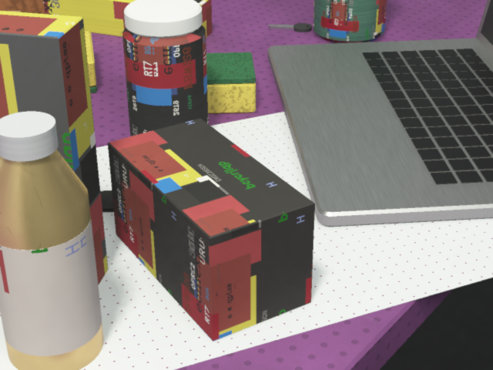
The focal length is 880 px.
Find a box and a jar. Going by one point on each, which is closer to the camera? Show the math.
Box: at (212, 226), depth ≈ 48.3 cm
Jar: at (165, 64), depth ≈ 67.2 cm
Compare the depths: 48.3 < 67.2
Answer: box
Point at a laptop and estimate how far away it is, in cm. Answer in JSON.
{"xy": [392, 126], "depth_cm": 72.7}
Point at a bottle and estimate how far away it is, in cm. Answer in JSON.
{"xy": [45, 251], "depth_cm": 44.4}
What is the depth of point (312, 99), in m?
0.78
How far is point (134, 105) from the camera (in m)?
0.70
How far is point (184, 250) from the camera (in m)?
0.51
